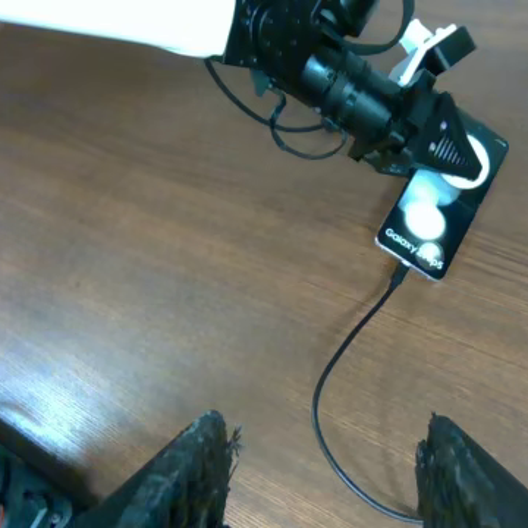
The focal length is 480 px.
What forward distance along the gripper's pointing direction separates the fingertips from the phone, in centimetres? 34.6 cm.
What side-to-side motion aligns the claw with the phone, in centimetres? 9.2 cm to the right, more or less.
